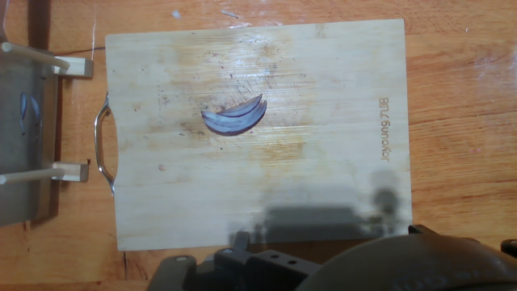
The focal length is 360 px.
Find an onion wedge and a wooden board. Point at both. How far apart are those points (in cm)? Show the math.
Onion wedge: pixel (235, 119), depth ~ 40.2 cm
Wooden board: pixel (324, 96), depth ~ 40.5 cm
Gap across the image ~ 10.2 cm
Depth gap = 40.5 - 40.2 = 0.3 cm
Total distance = sqrt(gap across the image**2 + depth gap**2) = sqrt(10.2**2 + 0.3**2) = 10.2 cm
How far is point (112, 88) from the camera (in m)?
0.407
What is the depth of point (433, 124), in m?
0.415
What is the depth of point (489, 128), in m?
0.416
